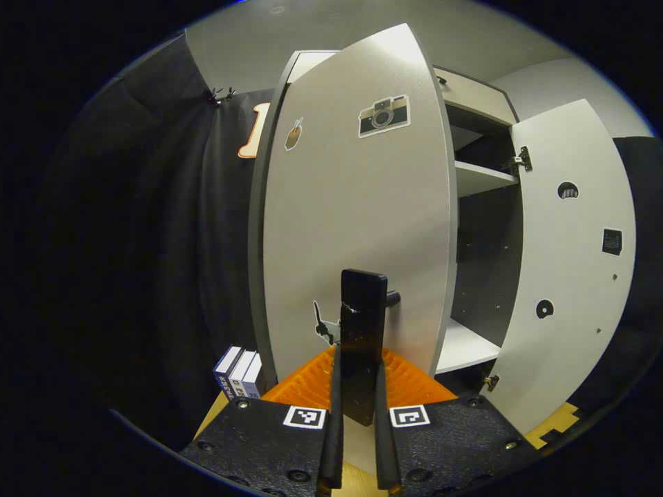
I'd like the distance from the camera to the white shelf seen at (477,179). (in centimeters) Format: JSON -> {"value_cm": 36.4}
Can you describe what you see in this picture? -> My gripper is holding a dark, flat rectangular object in front of a pale cabinet with stickers on its doors, the right one standing open, and a black curtain hangs to the left.
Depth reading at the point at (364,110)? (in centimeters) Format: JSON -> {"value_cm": 15.1}
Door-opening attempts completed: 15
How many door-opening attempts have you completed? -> I have completed 15 door-opening attempts.
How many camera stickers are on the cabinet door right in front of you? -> One
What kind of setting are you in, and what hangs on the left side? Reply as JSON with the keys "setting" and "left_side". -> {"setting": "indoors, in front of a cabinet", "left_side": "black curtain"}
